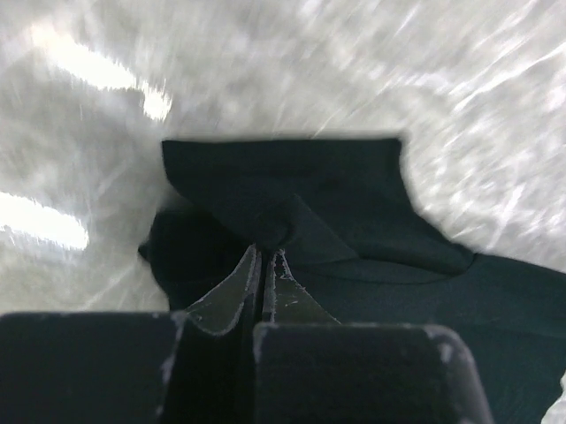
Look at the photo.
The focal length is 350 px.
Q: Which sits closer to the camera, the surface at column 192, row 230 or the surface at column 556, row 238, in this frame? Answer in a sentence.
A: The surface at column 192, row 230 is the nearer one.
Q: What's the camera's distance to the surface at column 155, row 123, in millimetres? Tell me briefly.
A: Roughly 208 millimeters.
Q: Depth reading at the surface at column 60, row 28, in millimetres? Answer in a sentence.
A: Its depth is about 177 millimeters.
